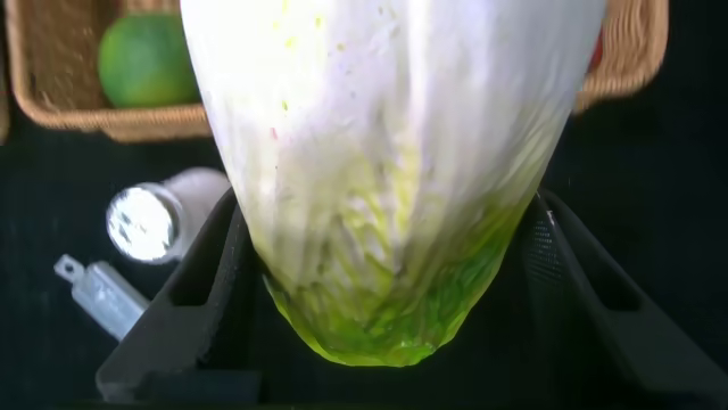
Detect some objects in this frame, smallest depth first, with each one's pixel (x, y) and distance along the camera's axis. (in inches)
1. green fruit: [145, 62]; 9.2 in
2. woven basket: [54, 43]; 10.2 in

